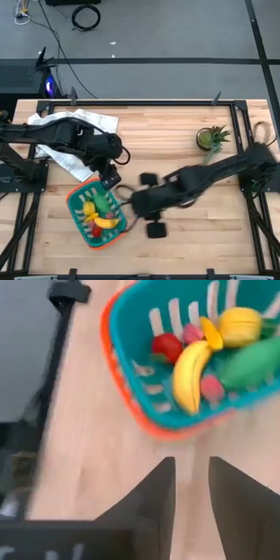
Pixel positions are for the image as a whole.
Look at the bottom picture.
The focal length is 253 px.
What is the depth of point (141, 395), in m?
0.240
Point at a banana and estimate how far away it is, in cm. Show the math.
Position in the image: (190, 372)
Edge pixels: (182, 407), (197, 340)
Apparent size = √((197 − 182)² + (407 − 340)²) = 69 px
Actual size ≈ 8.7 cm
Depth = focal length × actual size / apparent size = 253 × 8.7 / 69 = 31.9 cm
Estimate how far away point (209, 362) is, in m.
0.326
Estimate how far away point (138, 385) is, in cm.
24.4
